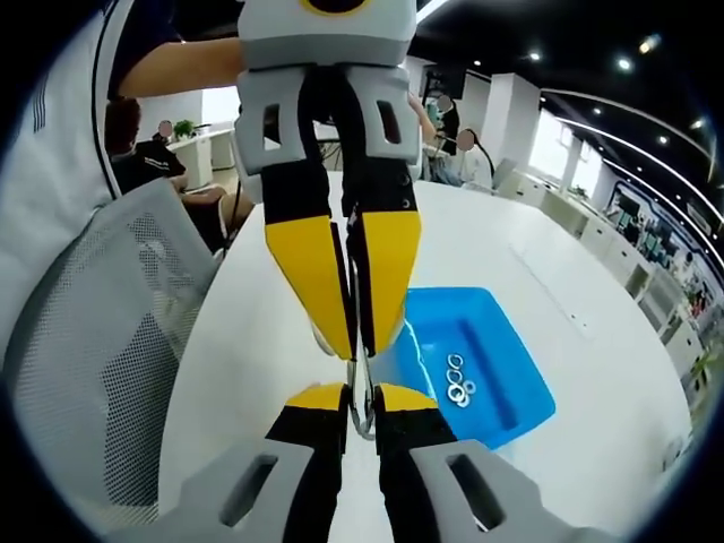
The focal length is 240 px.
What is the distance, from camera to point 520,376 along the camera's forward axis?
18.6 centimetres

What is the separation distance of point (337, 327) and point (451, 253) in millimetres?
391

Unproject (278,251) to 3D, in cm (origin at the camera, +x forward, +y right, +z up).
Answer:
(6.9, -2.6, 0.8)

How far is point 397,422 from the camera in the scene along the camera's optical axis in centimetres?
7.2

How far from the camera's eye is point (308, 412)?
0.07 metres

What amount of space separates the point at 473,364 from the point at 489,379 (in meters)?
0.03

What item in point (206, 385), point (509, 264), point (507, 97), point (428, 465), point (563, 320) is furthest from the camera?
point (507, 97)

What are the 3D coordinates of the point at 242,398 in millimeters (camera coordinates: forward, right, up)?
(172, -108, -109)

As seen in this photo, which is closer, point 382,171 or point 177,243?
point 382,171

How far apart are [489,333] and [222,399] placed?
0.28 metres

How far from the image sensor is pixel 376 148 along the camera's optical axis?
0.08m

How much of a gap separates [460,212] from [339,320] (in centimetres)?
64.4

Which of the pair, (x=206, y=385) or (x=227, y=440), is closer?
(x=227, y=440)

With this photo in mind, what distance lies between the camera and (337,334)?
0.243ft

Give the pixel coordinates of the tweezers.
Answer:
[359, 373]

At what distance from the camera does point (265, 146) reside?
0.238 ft

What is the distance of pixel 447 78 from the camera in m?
1.31

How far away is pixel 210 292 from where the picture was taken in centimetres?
26.3
